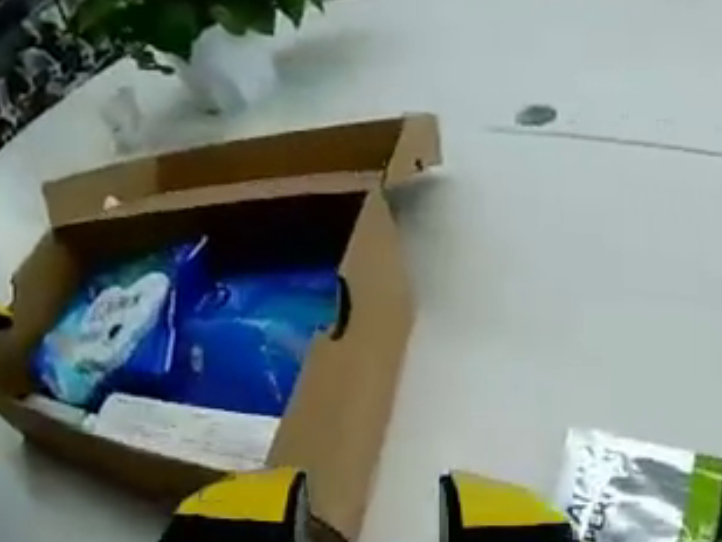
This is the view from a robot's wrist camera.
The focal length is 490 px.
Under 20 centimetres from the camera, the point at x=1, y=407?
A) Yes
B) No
B)
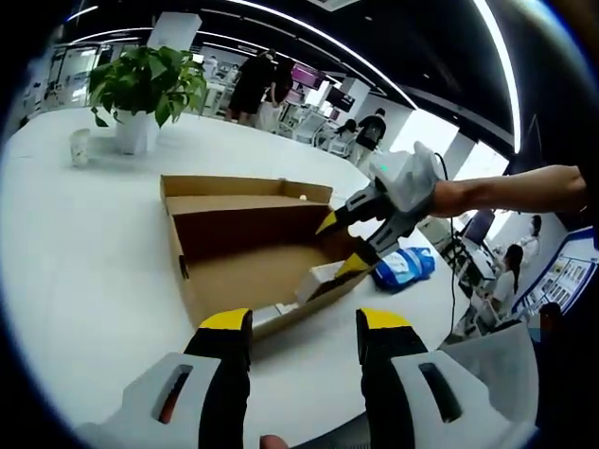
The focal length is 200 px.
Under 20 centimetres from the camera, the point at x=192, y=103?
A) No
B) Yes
A)
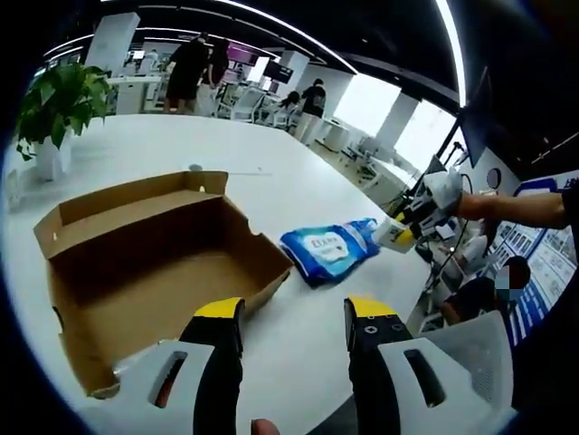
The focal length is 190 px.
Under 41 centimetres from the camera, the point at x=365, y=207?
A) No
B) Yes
A)
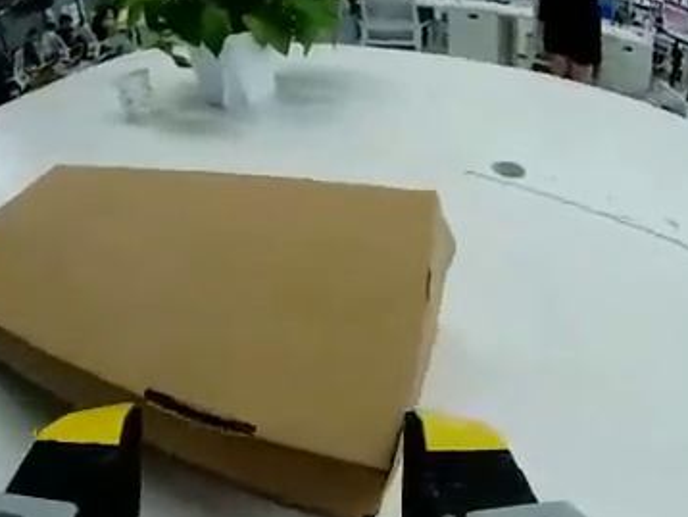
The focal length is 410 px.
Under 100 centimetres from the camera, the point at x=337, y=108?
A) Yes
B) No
A)
